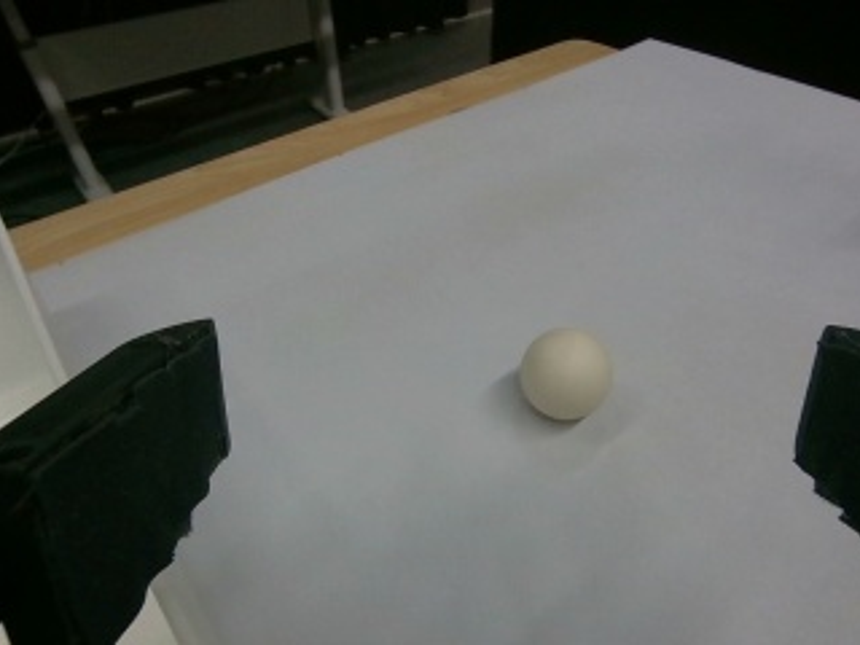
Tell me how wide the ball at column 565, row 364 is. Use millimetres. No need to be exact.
38 mm wide.
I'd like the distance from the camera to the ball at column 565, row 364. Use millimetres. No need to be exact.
243 mm.
